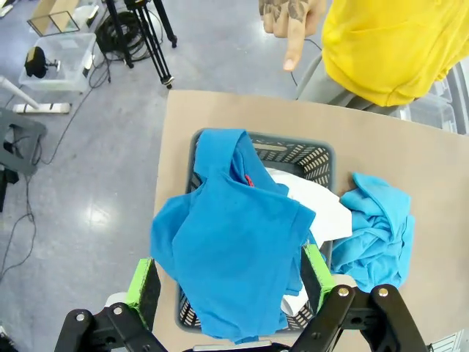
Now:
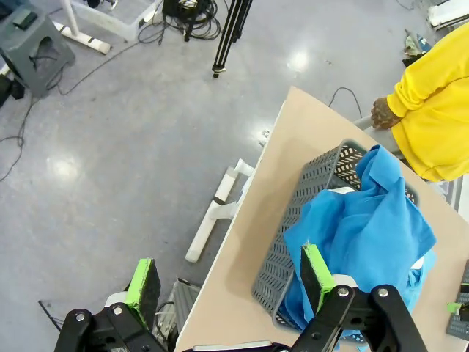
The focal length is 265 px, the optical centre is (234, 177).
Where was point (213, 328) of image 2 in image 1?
[174, 335]
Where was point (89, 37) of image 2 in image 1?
[48, 104]
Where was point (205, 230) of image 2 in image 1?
hidden
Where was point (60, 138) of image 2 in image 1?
[61, 201]
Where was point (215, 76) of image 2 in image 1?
[169, 87]
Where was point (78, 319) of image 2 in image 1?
on the gripper
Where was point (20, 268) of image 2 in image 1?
hidden
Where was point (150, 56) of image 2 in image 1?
[106, 96]
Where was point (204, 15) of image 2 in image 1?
[139, 36]
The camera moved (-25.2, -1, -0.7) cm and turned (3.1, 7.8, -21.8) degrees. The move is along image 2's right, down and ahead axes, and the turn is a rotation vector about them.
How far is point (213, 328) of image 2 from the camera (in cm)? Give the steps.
Match in image 1: (174, 335)
Lens distortion: too large to triangulate
Depth by eye: about 41.7 cm
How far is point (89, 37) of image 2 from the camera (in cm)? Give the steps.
Match in image 1: (48, 104)
Lens distortion: too large to triangulate
Depth by eye: about 123.5 cm
